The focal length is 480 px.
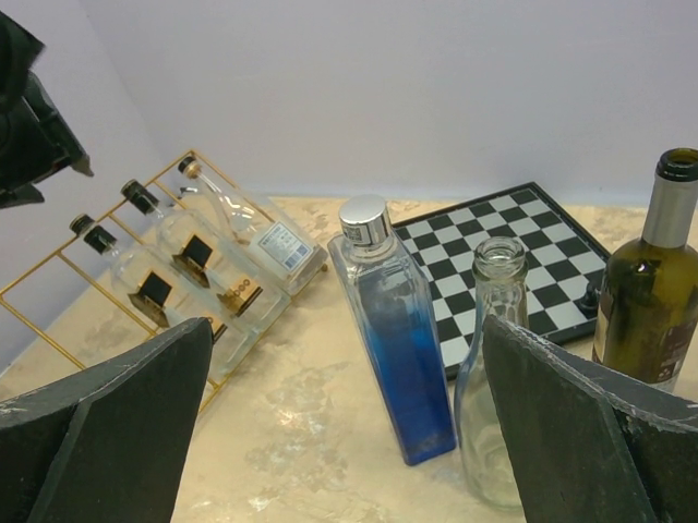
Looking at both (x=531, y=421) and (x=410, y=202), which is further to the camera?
(x=410, y=202)

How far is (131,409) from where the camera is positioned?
0.096m

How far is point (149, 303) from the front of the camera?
0.594 m

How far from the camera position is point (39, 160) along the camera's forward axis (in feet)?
1.457

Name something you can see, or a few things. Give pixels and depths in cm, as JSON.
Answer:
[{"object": "silver cap", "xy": [365, 221], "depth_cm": 31.5}]

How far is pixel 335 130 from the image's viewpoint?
2.856 ft

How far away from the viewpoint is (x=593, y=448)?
0.079 m

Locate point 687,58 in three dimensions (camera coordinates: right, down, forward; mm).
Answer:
(431, -259, 600)

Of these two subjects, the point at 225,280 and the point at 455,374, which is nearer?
the point at 455,374

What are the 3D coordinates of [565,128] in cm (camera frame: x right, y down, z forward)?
(32.6, -20.1, 71.4)

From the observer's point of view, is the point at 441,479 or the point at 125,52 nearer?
the point at 441,479

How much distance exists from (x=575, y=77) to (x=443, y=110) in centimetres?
19.6

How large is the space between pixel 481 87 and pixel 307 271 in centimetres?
38.6

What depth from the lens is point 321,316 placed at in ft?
2.291

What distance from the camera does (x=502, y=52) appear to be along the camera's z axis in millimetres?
680

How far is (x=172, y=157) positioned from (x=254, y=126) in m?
0.264

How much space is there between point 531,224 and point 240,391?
484mm

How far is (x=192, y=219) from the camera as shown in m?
0.656
